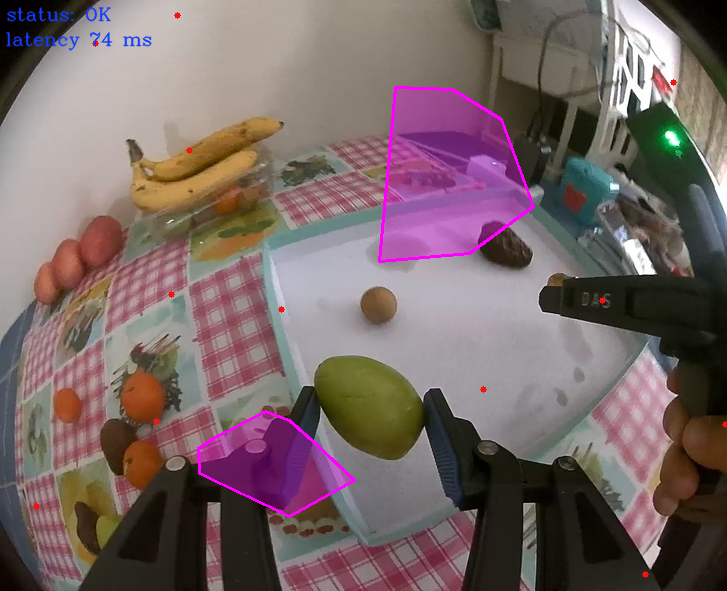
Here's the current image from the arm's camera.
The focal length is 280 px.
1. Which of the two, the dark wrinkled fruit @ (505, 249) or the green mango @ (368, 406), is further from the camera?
The dark wrinkled fruit
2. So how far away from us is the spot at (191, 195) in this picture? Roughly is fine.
9 inches
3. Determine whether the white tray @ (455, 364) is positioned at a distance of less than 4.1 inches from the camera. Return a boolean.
False
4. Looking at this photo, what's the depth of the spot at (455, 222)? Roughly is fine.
11 inches
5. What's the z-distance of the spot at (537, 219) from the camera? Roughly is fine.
10 inches
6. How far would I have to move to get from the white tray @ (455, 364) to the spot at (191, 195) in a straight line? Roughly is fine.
12 inches
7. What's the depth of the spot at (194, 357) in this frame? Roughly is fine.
8 inches
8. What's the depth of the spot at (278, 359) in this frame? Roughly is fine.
8 inches
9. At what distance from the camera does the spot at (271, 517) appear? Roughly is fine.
5 inches
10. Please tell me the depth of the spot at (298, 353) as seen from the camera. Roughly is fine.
7 inches
